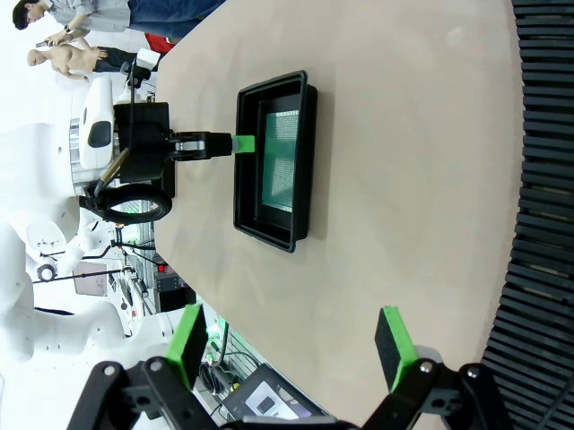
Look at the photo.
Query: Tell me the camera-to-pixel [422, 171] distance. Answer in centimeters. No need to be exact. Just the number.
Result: 24
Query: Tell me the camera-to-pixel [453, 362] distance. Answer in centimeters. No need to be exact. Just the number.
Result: 22
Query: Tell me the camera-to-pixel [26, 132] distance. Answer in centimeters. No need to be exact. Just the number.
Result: 23
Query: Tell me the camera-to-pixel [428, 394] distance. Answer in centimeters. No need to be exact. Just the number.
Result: 8
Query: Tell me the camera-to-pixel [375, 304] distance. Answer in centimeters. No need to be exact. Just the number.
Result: 29
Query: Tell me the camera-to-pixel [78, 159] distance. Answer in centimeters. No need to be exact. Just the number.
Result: 26
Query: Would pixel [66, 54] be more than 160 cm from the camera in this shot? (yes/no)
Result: Yes.
